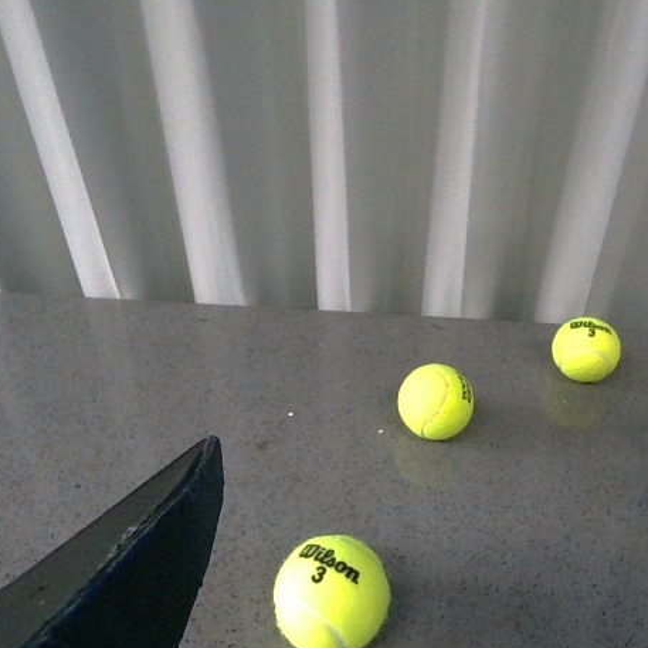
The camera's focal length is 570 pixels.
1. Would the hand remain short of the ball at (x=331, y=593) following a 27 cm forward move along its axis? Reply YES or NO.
NO
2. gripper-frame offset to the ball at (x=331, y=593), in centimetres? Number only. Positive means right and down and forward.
(-4.5, 20.6, 12.3)
